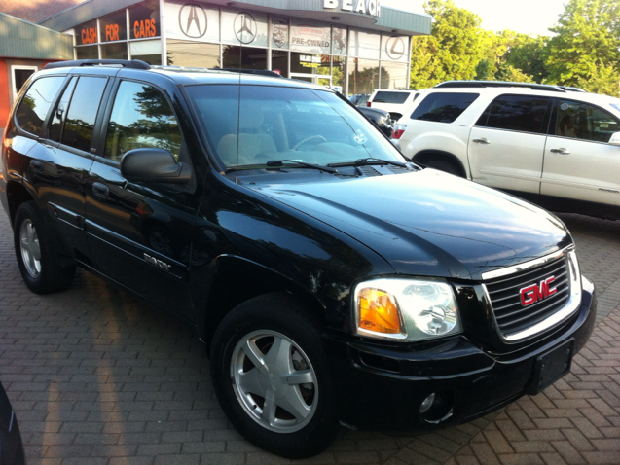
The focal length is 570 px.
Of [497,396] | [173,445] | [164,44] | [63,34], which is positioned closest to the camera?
[497,396]

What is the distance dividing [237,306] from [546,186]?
605 centimetres

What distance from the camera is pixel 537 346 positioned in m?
2.59

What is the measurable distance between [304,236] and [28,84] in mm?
3801

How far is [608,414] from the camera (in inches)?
128

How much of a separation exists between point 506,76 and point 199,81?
6298cm

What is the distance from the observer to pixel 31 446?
9.37ft

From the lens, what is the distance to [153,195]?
10.8 ft

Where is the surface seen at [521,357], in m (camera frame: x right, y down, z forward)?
(0.91, 0.54, 2.48)

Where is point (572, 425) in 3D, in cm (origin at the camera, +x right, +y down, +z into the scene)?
(144, 106, 314)

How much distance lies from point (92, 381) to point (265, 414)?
1335 mm

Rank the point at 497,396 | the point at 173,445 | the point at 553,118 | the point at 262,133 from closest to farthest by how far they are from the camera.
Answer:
1. the point at 497,396
2. the point at 173,445
3. the point at 262,133
4. the point at 553,118

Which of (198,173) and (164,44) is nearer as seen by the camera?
(198,173)

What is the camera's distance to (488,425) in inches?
123

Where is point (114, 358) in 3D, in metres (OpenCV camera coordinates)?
(-1.31, 0.84, 3.84)

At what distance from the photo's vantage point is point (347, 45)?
26.5m

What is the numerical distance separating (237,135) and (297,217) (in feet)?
2.52

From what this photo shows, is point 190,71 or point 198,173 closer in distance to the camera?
point 198,173

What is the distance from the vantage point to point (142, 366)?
12.3 feet

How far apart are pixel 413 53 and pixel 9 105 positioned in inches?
1508

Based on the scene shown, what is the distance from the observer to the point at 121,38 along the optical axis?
2329cm

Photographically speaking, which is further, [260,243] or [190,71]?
[190,71]

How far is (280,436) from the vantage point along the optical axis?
8.86 ft
